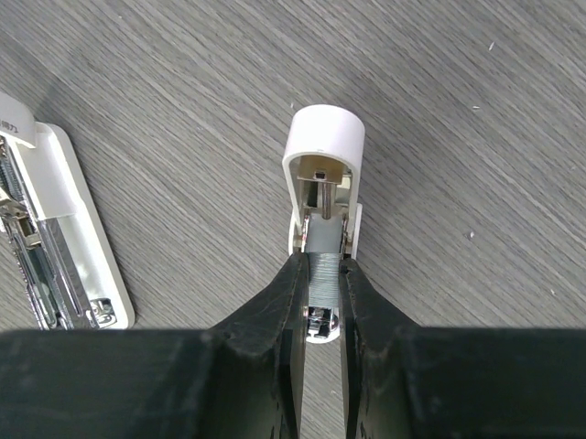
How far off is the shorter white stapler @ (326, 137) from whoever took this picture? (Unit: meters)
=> about 0.106 m
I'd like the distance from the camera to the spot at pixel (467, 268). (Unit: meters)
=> about 0.169 m
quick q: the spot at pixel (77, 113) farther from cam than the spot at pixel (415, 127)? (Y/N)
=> Y
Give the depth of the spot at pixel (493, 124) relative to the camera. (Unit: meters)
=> about 0.158 m
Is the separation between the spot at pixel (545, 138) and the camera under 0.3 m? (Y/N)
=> Y
